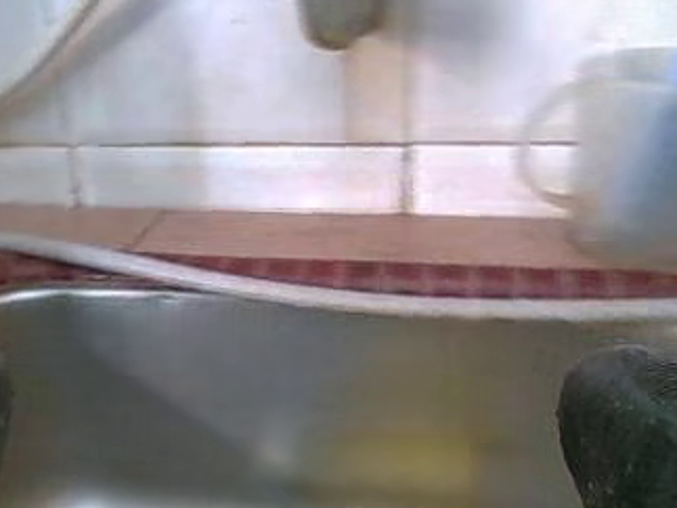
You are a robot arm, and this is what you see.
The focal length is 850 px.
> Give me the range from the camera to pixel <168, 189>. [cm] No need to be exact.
47cm
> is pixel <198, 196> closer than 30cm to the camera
no
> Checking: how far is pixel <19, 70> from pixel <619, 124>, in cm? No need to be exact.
30cm
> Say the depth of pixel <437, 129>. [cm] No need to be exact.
44cm
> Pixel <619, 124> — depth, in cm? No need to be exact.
37cm
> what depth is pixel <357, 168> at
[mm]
452mm
